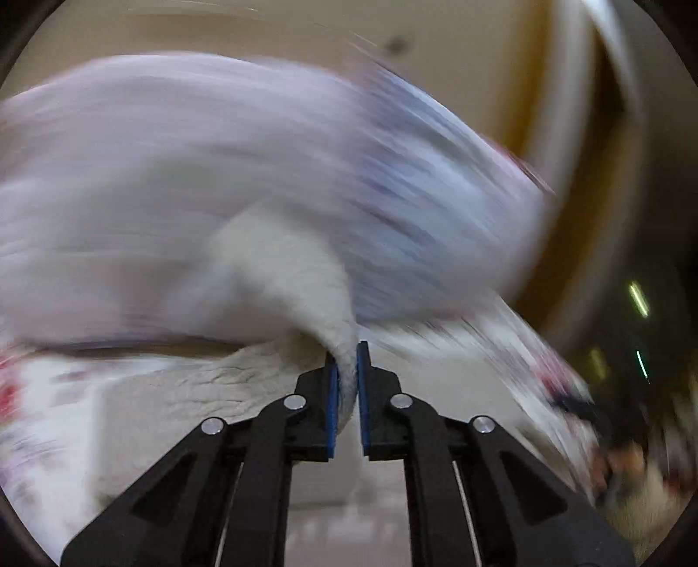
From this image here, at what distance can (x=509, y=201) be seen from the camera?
0.381 m

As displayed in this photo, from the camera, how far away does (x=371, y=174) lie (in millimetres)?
263

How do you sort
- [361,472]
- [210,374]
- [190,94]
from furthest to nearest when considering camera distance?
[210,374] > [361,472] > [190,94]

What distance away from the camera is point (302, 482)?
17.4 cm

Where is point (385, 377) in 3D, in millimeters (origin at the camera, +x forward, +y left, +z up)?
(87, -13, -31)

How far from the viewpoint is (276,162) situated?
200mm

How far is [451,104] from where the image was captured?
442 mm

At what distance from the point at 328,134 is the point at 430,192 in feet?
0.544

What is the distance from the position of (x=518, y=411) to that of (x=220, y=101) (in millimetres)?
495

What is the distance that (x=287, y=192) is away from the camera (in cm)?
22.0

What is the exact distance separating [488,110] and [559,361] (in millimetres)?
591

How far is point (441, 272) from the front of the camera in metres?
0.387

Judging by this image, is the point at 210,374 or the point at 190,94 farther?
the point at 210,374

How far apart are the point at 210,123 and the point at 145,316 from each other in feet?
0.623

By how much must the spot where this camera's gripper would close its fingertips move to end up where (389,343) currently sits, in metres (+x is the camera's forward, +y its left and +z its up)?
(0.233, -0.060, -0.046)

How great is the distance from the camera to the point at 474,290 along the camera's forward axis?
0.442 metres

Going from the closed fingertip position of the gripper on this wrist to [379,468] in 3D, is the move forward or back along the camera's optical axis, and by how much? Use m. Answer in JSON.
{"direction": "forward", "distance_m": 0.071}

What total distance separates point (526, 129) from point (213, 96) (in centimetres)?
71.9

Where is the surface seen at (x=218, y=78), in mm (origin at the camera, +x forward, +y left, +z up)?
(157, 110, 176)

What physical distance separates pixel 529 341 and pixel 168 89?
2.295ft

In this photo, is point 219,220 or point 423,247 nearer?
point 219,220

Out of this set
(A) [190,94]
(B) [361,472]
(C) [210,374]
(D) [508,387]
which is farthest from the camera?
(D) [508,387]

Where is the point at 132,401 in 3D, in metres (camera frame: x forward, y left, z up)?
(0.172, 0.201, -0.108)

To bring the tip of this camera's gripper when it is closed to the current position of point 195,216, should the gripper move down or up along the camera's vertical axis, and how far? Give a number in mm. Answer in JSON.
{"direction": "up", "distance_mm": 91}

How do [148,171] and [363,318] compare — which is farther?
[363,318]

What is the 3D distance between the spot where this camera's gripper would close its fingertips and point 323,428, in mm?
66

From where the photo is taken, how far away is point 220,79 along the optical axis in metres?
0.158
